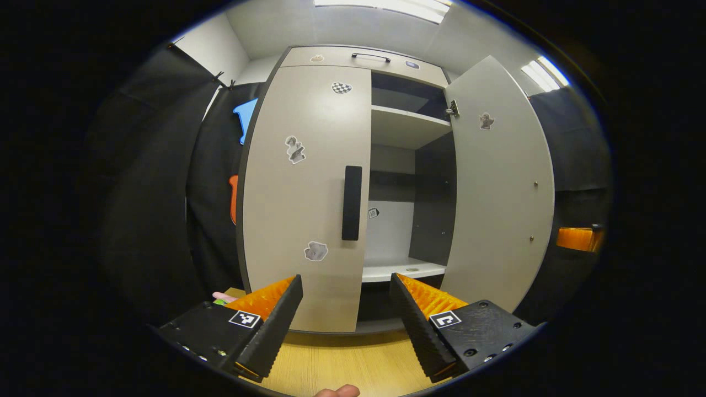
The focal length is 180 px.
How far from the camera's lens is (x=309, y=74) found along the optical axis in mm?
178

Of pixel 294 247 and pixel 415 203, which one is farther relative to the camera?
pixel 415 203

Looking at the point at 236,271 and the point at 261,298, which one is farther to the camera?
the point at 236,271

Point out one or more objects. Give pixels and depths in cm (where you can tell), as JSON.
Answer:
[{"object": "dark handle", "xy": [352, 203], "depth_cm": 16.5}, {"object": "shelves", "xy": [405, 124]}, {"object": "wooden floor", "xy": [341, 364]}, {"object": "shoe cabinet", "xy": [353, 55]}]

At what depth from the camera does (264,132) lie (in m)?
0.170

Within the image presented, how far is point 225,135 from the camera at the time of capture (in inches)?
17.41

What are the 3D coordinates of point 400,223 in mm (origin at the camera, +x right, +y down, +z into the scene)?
(141, 73, 497)

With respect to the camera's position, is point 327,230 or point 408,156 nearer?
point 327,230

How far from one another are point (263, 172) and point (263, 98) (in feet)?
0.378

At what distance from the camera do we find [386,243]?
49.7cm

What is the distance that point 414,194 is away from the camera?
496 millimetres

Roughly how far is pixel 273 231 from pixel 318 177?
8.1 centimetres

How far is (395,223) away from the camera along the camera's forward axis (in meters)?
0.494

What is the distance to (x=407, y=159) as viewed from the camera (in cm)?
48.6

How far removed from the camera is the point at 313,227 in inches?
6.99

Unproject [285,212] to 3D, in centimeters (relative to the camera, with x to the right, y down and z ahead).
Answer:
(-6.9, 1.4, 17.3)

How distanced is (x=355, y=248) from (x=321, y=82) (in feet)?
0.784

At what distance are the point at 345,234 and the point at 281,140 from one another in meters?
0.132
